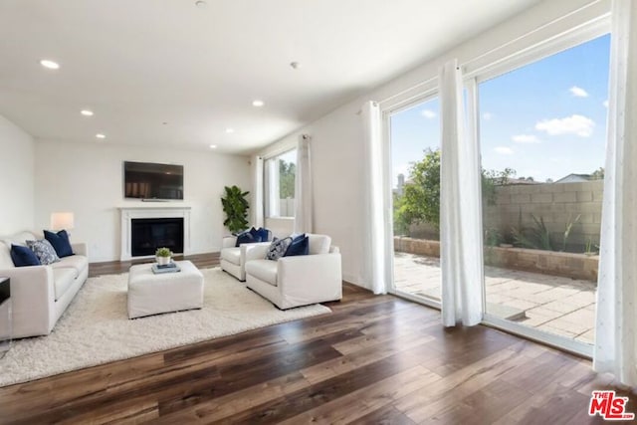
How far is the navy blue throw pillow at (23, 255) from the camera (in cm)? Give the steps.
Opposite edges: (11, 257), (38, 257)
Real span ≈ 28.1 cm
Span in the image = 38 − 11 = 27 px
Focal length ≈ 310 px
Distance = focal length × real span / span in the image = 310 × 28.1 / 27 = 322.6 cm
